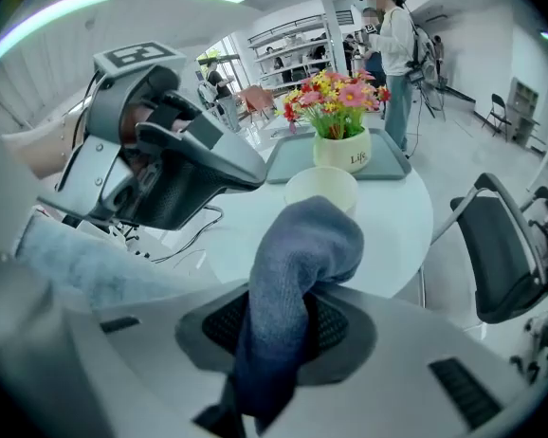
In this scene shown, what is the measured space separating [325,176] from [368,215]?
11.0 centimetres

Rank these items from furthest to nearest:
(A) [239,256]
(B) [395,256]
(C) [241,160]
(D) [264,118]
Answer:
1. (D) [264,118]
2. (A) [239,256]
3. (B) [395,256]
4. (C) [241,160]

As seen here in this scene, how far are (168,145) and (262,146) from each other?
2184 millimetres

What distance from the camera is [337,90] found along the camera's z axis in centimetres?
15.3

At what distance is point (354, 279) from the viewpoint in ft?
0.538

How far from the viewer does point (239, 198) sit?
0.332 m

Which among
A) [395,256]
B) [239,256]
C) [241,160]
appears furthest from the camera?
[239,256]

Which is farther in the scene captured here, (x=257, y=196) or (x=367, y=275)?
(x=257, y=196)

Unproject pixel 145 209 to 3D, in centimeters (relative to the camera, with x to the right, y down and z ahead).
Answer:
(-9.8, -0.6, 8.8)

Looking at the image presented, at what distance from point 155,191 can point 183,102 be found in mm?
66

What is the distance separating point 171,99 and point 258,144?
2.299 metres

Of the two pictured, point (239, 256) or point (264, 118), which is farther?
point (264, 118)

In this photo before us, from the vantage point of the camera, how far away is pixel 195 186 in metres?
0.099

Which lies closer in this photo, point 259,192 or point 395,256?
point 395,256

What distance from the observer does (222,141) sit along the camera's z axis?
88mm

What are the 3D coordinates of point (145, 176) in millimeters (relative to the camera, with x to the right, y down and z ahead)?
(-91, -28, 78)

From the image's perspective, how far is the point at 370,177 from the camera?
0.245 metres

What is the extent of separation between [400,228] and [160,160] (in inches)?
11.57

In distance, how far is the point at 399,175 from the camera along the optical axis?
0.218 meters

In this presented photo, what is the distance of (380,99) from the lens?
0.600 feet

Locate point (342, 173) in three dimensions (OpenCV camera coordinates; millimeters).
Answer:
(82, -53, 156)

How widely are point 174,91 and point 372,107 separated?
0.241 meters

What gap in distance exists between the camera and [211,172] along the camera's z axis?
0.096 metres
